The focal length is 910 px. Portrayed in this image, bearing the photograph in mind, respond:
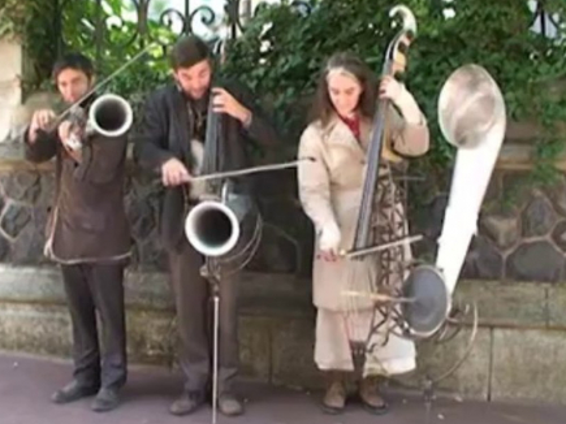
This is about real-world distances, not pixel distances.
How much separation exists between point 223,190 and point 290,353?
51.3 inches

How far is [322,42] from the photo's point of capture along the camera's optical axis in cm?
526

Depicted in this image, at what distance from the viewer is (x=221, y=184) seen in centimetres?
438

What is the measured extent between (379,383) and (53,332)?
7.08 feet

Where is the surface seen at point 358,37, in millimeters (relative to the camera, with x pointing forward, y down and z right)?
(5179, -997, 429)

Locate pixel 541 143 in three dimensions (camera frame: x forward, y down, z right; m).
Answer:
(4.84, -0.36, 1.37)

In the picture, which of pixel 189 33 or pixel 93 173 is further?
pixel 189 33

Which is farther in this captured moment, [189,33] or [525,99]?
[189,33]

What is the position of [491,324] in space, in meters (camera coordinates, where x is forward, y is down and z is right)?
(4.97, 0.61, 1.13)

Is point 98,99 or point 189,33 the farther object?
point 189,33

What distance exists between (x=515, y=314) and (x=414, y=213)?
2.51 feet

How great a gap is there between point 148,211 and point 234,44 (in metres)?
1.15

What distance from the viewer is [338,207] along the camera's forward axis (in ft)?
14.8

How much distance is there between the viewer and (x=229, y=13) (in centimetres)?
562

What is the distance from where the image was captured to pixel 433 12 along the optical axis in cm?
525

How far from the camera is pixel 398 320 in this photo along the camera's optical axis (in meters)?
4.05

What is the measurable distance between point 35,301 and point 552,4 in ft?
11.8

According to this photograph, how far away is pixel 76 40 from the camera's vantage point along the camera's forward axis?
20.0 ft

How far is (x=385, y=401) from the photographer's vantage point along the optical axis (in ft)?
16.1

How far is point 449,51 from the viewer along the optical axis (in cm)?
503

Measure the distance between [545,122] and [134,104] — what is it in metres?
2.38
